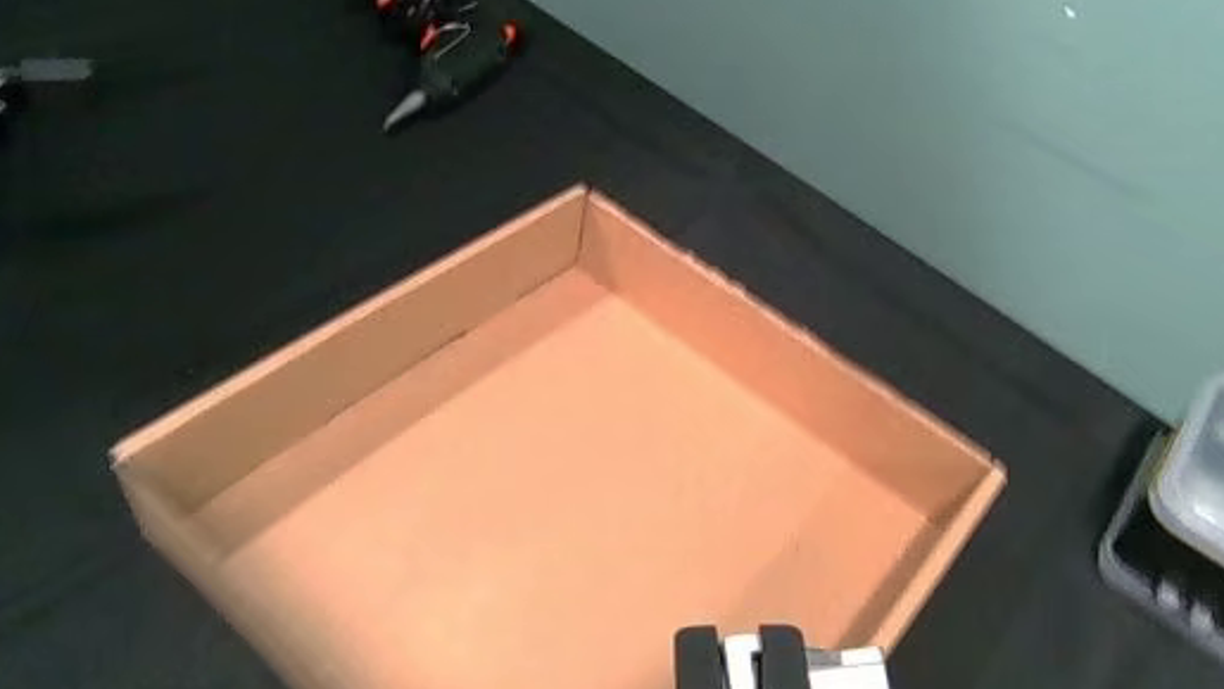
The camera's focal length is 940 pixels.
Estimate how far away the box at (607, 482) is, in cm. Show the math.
Physical span ≈ 21.2 cm
Endpoints: (282, 674), (828, 352)
Apparent span = √((828 - 282)² + (674 - 352)²) = 634 px
Distance from the camera = focal length · physical span / apparent span = 940 · 21.2 / 634 = 31.4 cm
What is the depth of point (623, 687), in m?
0.284
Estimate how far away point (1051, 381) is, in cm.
42.4
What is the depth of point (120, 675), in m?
0.261
